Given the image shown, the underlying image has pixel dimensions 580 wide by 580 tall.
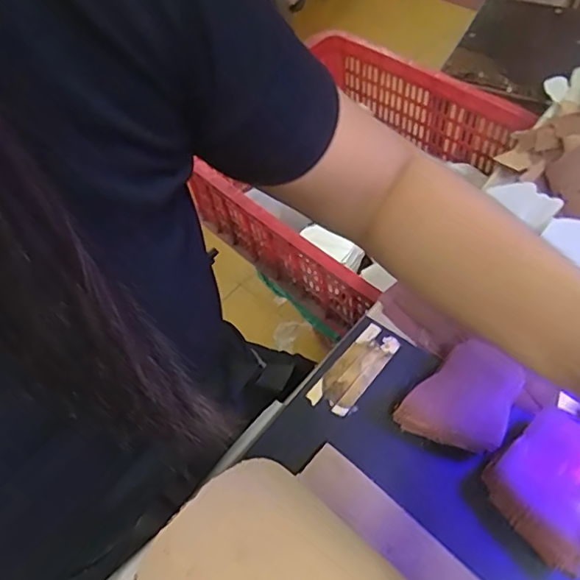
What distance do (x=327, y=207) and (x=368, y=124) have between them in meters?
0.057

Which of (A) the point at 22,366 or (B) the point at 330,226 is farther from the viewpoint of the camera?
(B) the point at 330,226

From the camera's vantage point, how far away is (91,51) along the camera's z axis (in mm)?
194

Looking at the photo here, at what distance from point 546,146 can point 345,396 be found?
0.328 metres

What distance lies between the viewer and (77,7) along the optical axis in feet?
0.610

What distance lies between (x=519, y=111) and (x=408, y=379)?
629mm

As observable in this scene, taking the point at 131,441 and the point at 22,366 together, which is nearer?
the point at 22,366

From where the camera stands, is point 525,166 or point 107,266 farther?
point 525,166

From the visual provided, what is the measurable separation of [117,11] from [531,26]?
1.107 m

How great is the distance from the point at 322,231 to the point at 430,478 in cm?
61.1

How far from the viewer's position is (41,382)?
0.209 metres

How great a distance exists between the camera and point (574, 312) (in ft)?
0.808

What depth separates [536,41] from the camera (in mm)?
1034

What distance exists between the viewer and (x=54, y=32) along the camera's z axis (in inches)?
7.29

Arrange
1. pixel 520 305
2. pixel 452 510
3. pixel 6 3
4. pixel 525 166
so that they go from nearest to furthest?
pixel 6 3
pixel 520 305
pixel 452 510
pixel 525 166

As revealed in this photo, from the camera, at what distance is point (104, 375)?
21.6cm

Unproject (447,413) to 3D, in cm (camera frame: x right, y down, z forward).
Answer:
(10.6, 8.3, 36.5)

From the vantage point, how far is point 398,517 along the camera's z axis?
347 mm

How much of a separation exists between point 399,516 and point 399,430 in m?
0.060

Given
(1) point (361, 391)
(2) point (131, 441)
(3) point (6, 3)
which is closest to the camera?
(3) point (6, 3)

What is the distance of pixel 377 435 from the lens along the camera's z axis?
0.385 metres

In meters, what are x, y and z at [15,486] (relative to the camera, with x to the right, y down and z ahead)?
(-0.113, 0.081, 0.224)

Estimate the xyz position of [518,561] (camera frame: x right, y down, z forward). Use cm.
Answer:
(14.0, 16.6, 33.3)
